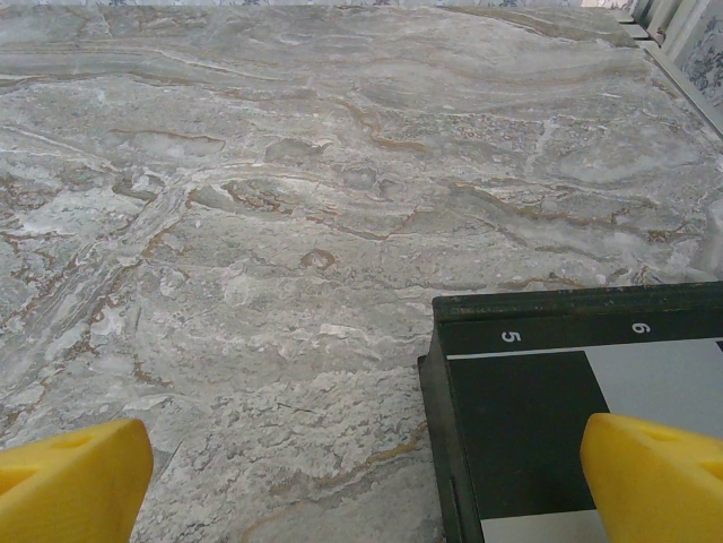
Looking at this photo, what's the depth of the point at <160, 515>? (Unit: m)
0.13 meters
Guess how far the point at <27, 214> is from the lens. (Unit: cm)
21 centimeters
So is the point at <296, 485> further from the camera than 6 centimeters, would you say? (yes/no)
yes
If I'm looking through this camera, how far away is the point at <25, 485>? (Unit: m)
0.07 meters
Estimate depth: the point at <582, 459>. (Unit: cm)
10 centimeters
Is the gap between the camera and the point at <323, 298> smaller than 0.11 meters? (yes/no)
no
